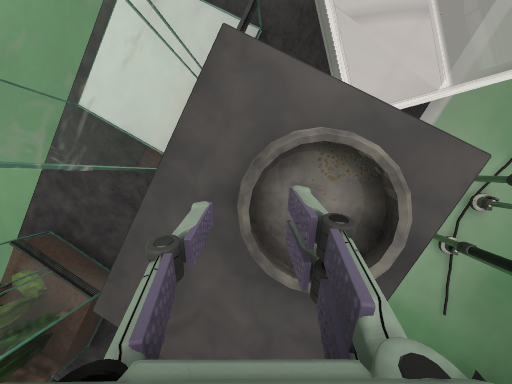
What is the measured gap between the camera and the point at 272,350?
20.6 centimetres

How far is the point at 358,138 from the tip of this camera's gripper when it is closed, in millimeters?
96

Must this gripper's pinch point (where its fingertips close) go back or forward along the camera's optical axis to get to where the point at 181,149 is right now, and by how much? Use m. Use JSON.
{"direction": "forward", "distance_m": 0.072}

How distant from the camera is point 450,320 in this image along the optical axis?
1.137 m

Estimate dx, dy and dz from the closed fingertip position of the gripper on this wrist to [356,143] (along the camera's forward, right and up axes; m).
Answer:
(0.012, 0.074, 0.056)

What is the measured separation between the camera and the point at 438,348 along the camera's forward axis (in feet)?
3.804

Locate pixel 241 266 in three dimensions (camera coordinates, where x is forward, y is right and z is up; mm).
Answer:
(203, -15, -75)

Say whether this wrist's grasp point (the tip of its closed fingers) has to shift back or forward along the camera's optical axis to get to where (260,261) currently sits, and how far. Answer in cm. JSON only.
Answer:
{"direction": "forward", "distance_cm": 2.8}

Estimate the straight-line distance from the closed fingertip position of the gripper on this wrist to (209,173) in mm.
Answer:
91

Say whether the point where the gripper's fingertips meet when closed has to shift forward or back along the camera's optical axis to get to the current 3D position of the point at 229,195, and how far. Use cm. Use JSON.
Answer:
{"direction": "forward", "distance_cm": 6.9}

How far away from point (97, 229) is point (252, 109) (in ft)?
1.901

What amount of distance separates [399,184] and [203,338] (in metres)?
0.238

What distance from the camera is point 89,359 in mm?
584

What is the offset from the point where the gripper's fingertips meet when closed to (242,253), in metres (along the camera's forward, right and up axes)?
(0.073, -0.010, -0.040)

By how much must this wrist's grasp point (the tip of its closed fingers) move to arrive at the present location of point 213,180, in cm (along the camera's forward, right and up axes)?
(7.0, -3.8, 3.3)

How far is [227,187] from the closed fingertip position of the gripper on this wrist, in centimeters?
7.8

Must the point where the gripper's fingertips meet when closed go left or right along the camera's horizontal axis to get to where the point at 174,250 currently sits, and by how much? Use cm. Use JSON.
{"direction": "left", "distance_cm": 3.2}

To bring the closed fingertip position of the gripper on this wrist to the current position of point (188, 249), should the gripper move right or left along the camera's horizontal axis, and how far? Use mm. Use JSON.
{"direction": "left", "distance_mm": 29}

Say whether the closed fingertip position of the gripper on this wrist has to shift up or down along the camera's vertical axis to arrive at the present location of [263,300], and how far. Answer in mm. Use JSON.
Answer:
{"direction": "down", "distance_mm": 88}

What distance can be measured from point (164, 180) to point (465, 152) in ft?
0.891
